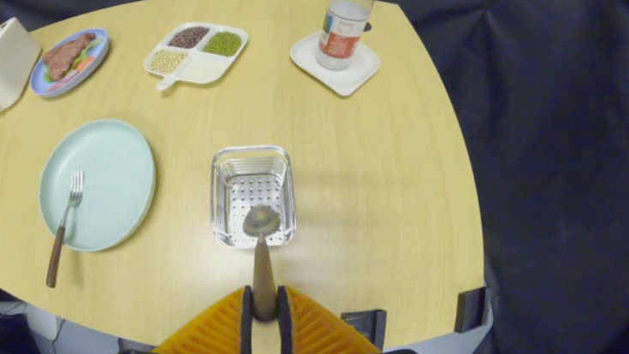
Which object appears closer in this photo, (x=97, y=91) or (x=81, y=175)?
(x=81, y=175)

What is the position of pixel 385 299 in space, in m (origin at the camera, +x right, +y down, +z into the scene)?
(0.097, 0.180, 0.314)

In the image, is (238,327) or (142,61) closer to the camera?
(238,327)

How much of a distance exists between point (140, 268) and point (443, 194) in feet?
1.414

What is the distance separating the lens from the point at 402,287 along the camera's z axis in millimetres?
323

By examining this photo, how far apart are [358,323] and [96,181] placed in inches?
16.23

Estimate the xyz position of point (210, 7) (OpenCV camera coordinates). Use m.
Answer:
(-0.218, -0.443, 0.475)

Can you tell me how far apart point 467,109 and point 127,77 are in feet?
3.142

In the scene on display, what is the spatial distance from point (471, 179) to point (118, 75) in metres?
0.648

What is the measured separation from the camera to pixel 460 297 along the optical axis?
1.056 ft

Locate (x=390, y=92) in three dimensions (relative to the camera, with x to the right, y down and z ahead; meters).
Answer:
(0.132, -0.160, 0.432)

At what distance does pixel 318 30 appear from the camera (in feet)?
1.529

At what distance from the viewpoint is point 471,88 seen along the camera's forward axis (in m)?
0.766

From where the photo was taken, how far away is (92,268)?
0.259m

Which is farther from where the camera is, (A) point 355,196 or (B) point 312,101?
(B) point 312,101

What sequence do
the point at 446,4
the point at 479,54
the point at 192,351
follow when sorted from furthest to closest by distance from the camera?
the point at 479,54, the point at 446,4, the point at 192,351

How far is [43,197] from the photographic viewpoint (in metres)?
0.249

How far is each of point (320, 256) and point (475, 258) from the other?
24.6 centimetres

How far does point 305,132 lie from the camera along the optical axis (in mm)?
380

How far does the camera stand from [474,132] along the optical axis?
31.10 inches

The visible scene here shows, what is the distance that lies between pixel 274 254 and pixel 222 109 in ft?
0.805

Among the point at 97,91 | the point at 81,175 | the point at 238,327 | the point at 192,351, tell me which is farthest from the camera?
the point at 97,91

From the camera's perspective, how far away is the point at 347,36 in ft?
1.117
